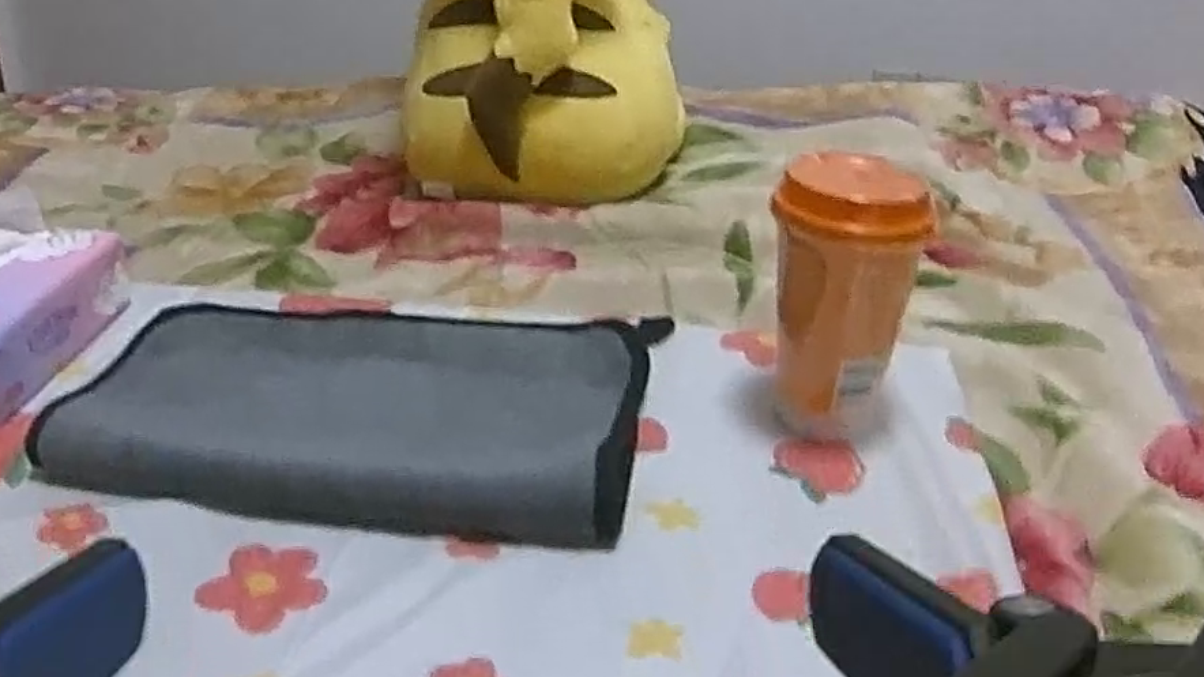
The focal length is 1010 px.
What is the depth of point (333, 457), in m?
0.466
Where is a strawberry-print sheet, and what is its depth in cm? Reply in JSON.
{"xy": [308, 673], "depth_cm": 37.2}
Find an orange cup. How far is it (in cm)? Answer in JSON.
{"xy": [853, 218], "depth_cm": 44.1}
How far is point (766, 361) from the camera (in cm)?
57.5
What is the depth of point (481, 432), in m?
0.494
